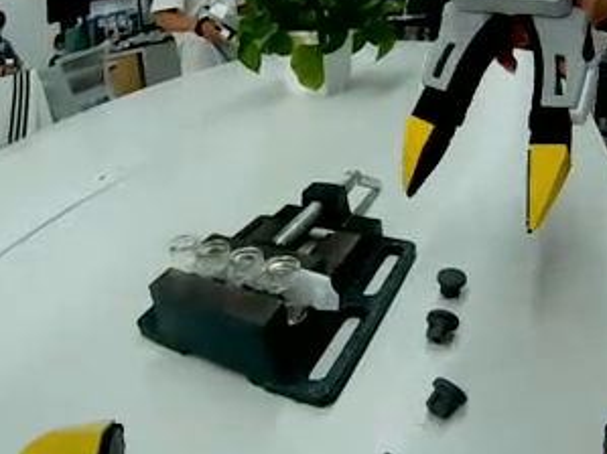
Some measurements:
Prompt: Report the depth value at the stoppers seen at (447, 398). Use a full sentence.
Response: From the look of it, the stoppers seen at (447, 398) are 0.176 meters from the camera.

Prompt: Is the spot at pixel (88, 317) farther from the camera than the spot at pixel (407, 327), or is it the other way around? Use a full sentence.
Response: Of the spot at pixel (88, 317) and the spot at pixel (407, 327), the more distant from the viewpoint is the spot at pixel (88, 317).

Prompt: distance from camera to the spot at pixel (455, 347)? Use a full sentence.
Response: The distance between the lens and the spot at pixel (455, 347) is 0.217 meters.

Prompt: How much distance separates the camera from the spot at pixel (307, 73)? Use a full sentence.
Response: From where the picture was taken, the spot at pixel (307, 73) is about 0.763 meters away.

